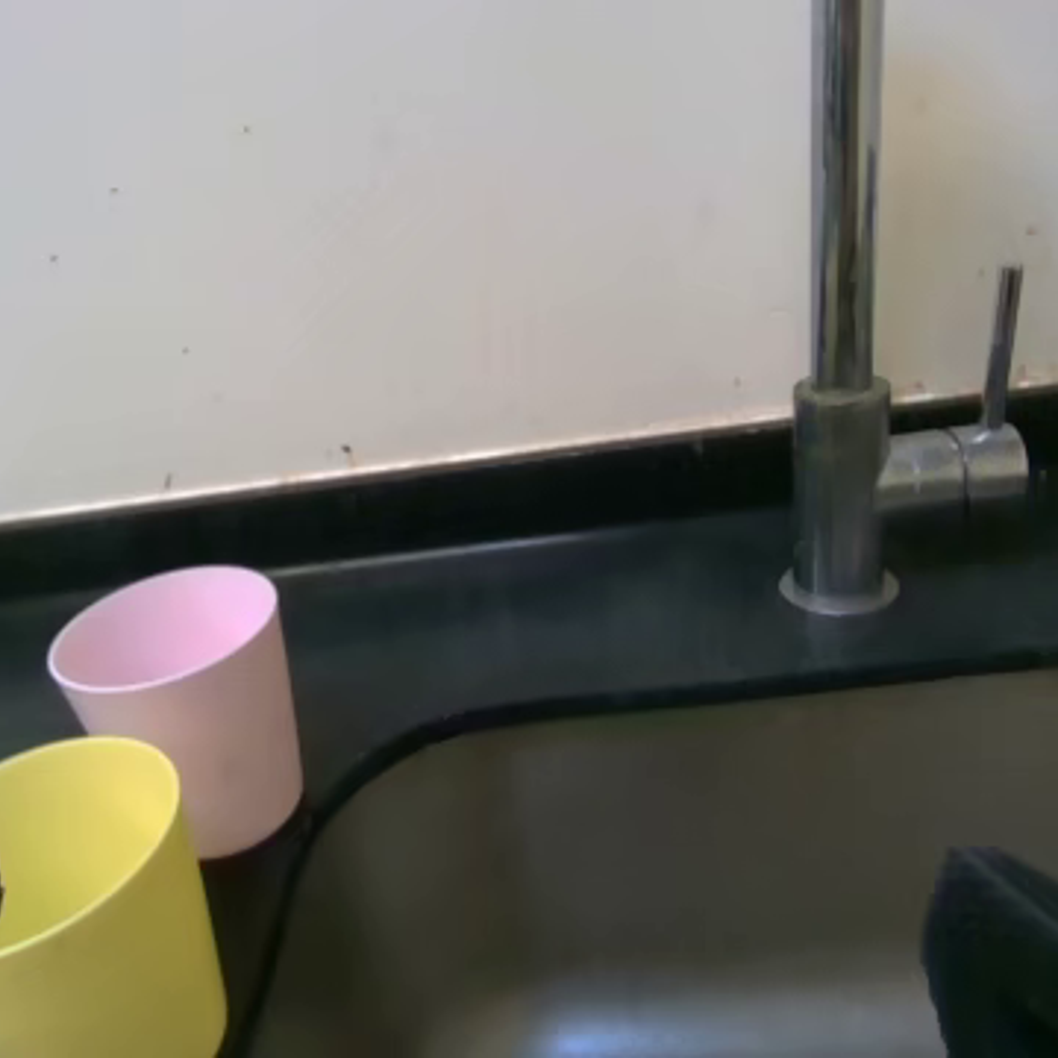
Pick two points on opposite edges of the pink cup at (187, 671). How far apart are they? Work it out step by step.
Actual size ≈ 10.2 cm
Edge pixels: (136, 585), (279, 825)
Apparent size = √((279 - 136)² + (825 - 585)²) = 279 px
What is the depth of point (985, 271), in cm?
44.3
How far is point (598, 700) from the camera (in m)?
0.379
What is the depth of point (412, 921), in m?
0.380
